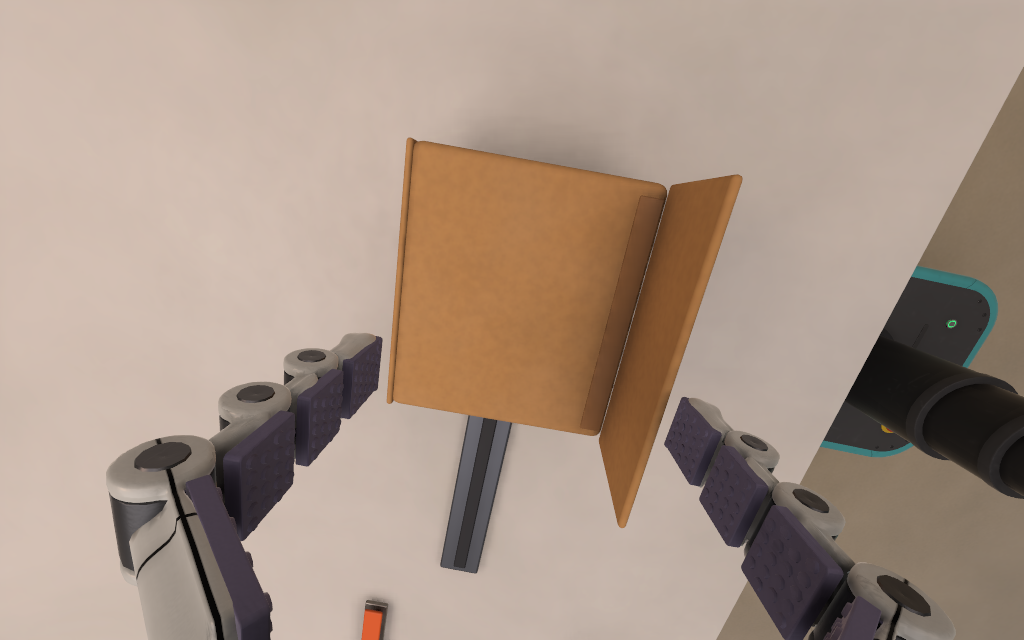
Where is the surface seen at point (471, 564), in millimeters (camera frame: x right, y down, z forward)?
(-47, 282, 432)

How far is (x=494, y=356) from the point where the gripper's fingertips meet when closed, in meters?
0.084

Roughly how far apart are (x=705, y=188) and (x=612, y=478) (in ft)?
0.484

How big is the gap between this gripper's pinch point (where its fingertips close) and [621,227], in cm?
11.0

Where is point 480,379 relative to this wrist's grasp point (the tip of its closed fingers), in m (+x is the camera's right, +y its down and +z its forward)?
(-0.026, 0.009, 0.087)

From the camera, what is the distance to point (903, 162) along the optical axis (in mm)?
295

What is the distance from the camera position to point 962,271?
1.030 metres

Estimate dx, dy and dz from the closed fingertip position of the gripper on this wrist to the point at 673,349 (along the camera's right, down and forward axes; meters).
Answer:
(0.060, -0.016, 0.005)

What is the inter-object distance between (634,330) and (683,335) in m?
0.062

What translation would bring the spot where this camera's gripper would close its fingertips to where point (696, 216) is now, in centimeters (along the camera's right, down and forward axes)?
(7.0, -7.1, 0.7)

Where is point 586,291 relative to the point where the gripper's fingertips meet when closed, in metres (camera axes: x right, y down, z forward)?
(0.037, -0.044, 0.068)

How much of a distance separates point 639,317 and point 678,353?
5.7 centimetres

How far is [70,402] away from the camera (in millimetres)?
394

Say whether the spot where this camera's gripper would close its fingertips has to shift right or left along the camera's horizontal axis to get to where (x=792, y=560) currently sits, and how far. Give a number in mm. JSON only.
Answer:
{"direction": "right", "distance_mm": 58}

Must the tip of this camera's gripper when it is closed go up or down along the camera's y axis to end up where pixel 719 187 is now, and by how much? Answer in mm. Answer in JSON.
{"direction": "up", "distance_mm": 77}

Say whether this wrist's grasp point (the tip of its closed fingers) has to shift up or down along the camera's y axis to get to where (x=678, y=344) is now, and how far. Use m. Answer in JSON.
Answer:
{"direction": "up", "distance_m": 0.018}

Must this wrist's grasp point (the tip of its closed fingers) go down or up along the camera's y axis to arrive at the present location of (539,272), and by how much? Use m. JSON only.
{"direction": "up", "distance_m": 0.055}

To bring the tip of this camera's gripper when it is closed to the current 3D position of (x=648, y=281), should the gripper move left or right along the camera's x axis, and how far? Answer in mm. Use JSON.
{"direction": "right", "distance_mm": 67}

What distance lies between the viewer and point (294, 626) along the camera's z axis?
0.484m

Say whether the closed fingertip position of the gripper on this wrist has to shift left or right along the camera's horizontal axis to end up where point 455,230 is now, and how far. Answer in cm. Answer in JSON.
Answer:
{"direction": "left", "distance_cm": 3.8}
